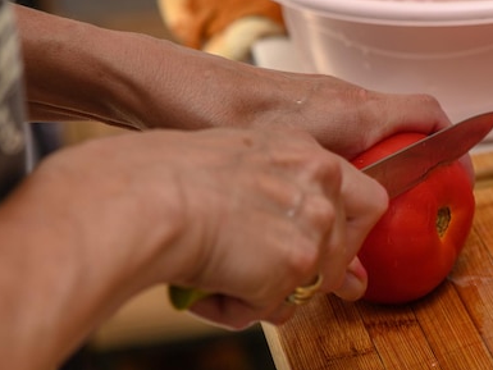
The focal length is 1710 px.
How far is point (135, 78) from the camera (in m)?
0.841
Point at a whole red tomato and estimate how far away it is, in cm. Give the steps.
Pixel: (416, 229)
Opposite edges: (395, 302), (424, 136)
Span in pixels = sqrt((424 - 395)^2 + (302 - 136)^2) = 169 px
Actual span ≈ 8.4 cm
Depth = focal length * actual span / span in pixels = 1710 * 8.4 / 169 = 85.0 cm
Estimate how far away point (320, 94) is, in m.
0.858
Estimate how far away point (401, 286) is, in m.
0.851
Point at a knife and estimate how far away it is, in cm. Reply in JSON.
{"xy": [397, 173], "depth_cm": 82.9}
